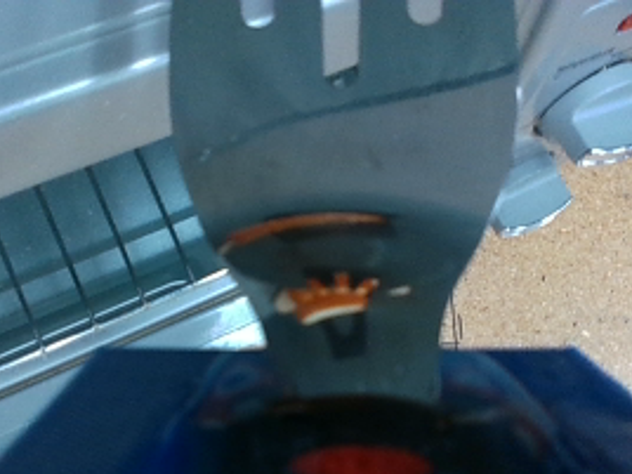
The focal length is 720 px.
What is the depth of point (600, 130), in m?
0.236
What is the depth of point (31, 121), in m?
0.145
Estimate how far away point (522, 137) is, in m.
0.256
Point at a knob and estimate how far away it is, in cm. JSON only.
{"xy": [593, 121], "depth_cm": 23.7}
